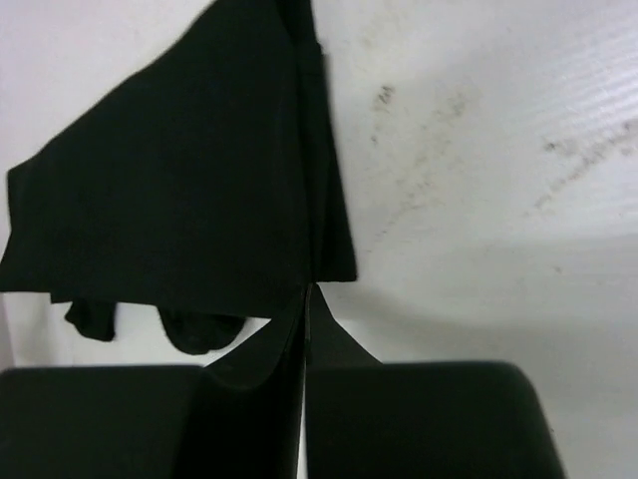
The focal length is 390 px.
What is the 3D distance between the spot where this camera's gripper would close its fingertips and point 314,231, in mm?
43

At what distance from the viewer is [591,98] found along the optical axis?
121 millimetres

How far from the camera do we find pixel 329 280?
188mm

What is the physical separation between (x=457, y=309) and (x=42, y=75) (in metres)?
0.477

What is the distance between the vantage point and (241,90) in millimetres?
208

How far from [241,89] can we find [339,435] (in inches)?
8.15

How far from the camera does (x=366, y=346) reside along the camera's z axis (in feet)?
0.605

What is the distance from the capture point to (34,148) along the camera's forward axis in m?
0.450

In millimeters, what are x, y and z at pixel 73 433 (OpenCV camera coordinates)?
(-20, 15, 31)

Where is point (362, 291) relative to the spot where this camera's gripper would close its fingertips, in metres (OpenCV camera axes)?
(0.024, 0.003, 0.033)

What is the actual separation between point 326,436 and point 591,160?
0.132 metres

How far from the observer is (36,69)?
1.373 ft

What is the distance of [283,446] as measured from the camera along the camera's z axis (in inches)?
2.47

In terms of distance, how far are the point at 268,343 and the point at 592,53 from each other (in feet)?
0.423

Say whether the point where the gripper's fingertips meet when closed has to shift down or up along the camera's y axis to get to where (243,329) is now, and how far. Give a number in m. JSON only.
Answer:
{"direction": "down", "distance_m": 0.033}

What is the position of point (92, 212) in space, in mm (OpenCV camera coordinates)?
(-188, -25, 320)

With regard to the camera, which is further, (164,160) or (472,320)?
(164,160)

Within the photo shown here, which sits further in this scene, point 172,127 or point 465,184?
point 172,127

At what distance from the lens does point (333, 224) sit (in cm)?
18.4

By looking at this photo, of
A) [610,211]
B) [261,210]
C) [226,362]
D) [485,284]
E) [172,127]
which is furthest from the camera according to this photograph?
[172,127]

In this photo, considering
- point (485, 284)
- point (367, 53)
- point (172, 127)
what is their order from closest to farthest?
point (485, 284)
point (367, 53)
point (172, 127)

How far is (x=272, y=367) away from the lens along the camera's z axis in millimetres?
76

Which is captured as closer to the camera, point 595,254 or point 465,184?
point 595,254

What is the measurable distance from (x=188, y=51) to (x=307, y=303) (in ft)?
0.613

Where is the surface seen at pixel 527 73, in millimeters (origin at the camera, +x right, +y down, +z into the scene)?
(70, -57, 131)

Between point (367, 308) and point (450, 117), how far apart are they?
0.293 ft

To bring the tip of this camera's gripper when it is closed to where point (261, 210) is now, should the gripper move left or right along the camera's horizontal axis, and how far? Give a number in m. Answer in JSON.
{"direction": "left", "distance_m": 0.026}
